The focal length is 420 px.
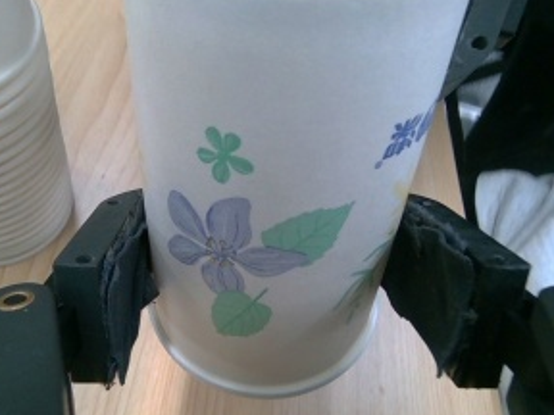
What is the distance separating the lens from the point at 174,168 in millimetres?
65

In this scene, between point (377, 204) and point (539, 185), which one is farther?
point (539, 185)

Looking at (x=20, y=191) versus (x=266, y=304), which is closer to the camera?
(x=266, y=304)

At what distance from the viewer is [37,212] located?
0.17 m

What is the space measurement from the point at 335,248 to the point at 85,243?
0.149ft

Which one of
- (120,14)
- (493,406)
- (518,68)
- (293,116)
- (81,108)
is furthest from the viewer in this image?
(518,68)

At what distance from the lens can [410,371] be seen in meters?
0.21

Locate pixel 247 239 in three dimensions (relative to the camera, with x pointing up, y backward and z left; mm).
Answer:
(-5, -67, 5)

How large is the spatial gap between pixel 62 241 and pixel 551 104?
0.41 metres

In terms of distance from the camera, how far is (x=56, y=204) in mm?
179

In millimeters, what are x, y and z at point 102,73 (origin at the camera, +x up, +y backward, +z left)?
(87, -260, 113)

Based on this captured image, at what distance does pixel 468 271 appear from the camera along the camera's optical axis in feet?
0.24

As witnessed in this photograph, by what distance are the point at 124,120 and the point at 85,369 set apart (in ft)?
0.66

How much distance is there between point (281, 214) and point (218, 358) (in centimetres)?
3.9

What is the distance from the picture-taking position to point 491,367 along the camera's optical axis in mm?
74

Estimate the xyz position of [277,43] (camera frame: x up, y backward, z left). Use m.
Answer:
(0.019, -0.050, 0.000)

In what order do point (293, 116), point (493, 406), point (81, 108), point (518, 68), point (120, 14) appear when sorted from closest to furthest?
point (293, 116), point (493, 406), point (81, 108), point (120, 14), point (518, 68)

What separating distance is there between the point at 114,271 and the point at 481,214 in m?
0.28

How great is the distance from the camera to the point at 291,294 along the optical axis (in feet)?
0.24

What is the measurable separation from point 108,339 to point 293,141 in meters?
0.05

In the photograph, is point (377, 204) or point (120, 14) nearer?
point (377, 204)

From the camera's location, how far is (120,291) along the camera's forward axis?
74 mm

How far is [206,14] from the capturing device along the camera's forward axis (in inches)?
1.97
